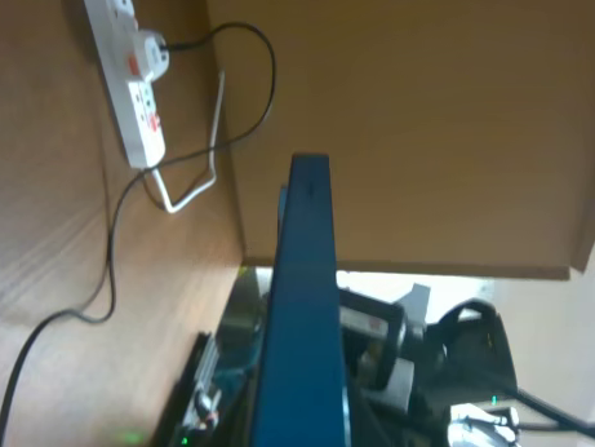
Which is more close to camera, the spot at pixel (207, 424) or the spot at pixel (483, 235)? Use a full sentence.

Of the spot at pixel (207, 424) and the spot at pixel (483, 235), the camera is closer to the spot at pixel (207, 424).

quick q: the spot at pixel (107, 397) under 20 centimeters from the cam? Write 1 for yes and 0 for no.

0

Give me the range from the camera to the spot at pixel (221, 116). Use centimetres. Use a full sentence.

Along the camera's viewing axis, the spot at pixel (221, 116) is 86.4 centimeters out.

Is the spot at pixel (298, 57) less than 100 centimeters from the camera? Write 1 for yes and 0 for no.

1

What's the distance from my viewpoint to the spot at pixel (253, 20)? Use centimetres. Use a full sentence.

The depth at the spot at pixel (253, 20) is 79.1 centimeters.

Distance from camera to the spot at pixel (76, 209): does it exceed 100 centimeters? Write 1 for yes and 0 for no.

0

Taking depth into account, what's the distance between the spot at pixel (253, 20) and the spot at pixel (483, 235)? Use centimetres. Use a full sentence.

The direct distance between the spot at pixel (253, 20) and the spot at pixel (483, 235) works out to 66.2 centimeters.

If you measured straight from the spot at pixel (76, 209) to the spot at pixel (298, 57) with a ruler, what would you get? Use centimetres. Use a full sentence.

The segment joining the spot at pixel (76, 209) and the spot at pixel (298, 57) has a length of 54.6 centimeters.

